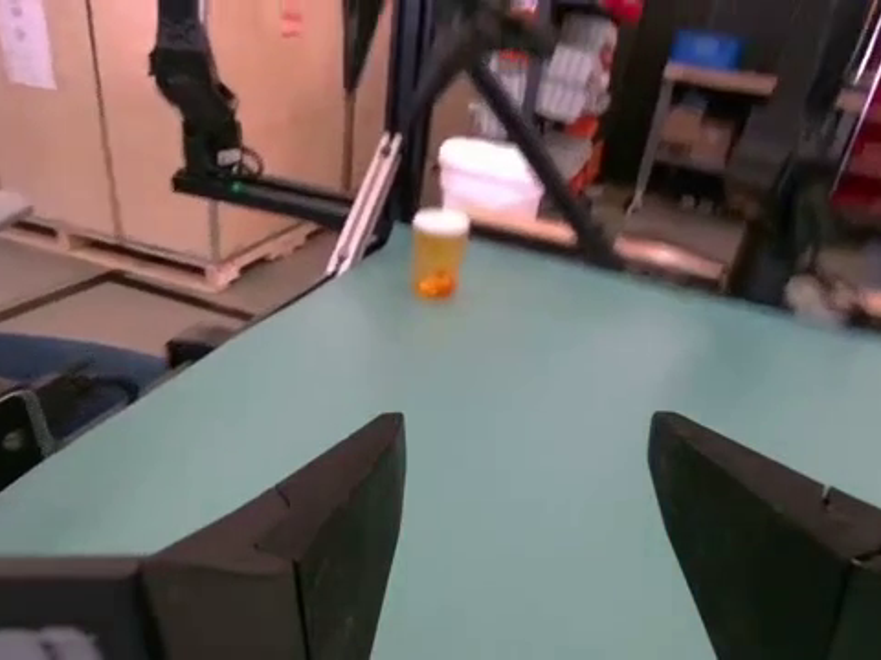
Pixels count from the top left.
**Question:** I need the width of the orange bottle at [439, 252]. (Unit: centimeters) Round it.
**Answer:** around 4 cm

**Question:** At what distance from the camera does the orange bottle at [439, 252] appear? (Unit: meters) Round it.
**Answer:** around 0.48 m

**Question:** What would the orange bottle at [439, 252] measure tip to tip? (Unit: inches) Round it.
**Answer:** around 3 in

